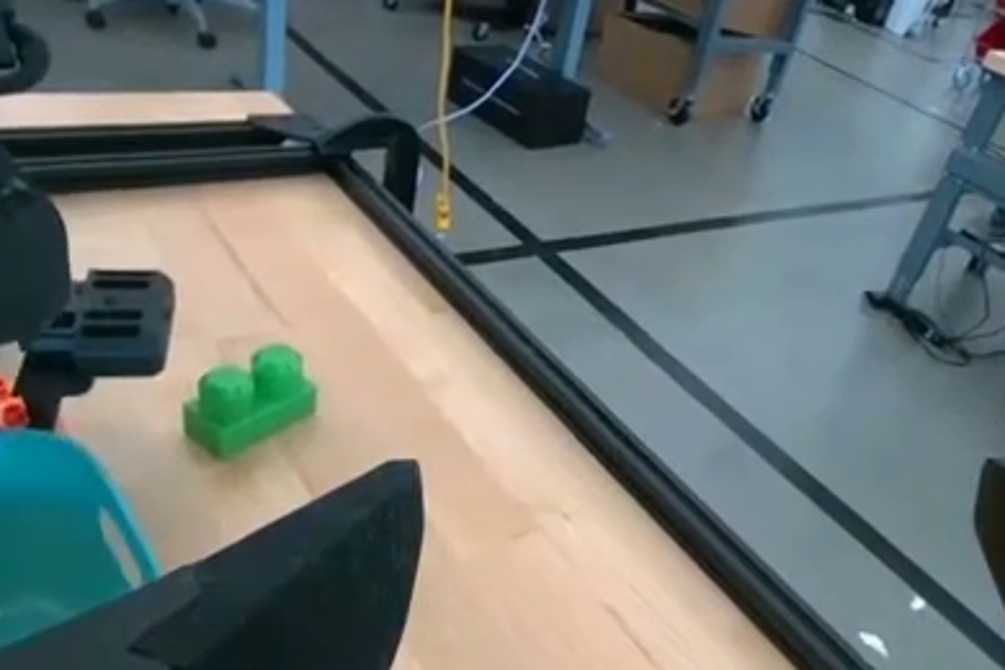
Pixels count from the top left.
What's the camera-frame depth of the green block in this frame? 0.438 m
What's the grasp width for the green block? 0.041 m
